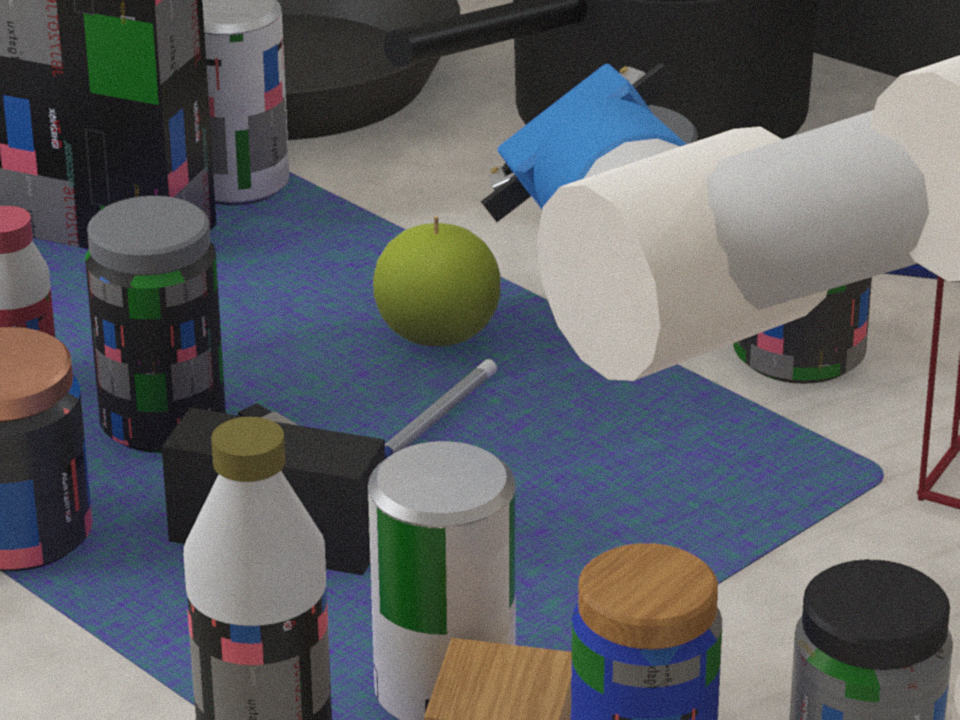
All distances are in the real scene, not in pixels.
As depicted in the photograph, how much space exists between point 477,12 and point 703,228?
0.491 m

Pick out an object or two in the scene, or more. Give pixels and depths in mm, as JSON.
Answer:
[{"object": "jar", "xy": [872, 645], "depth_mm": 1108}]

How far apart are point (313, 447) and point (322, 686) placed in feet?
0.664

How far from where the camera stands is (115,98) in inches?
63.91

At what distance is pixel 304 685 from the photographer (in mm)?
1203

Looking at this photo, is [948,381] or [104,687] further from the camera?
[948,381]

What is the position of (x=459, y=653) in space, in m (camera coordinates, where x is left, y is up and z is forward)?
(0.009, -0.131, 1.248)

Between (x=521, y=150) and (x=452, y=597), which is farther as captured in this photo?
(x=521, y=150)

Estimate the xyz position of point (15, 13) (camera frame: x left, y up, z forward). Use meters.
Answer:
(0.269, 0.201, 1.621)

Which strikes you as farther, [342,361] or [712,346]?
[342,361]

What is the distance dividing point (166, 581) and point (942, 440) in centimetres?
42.4

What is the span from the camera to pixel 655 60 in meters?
1.736

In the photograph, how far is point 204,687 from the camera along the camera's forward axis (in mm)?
1207

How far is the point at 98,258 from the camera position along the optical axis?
1443 millimetres

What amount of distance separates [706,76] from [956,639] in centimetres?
50.8

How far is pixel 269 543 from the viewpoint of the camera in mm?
1166

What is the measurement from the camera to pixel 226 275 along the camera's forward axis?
5.445 ft

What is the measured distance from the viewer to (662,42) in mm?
1729
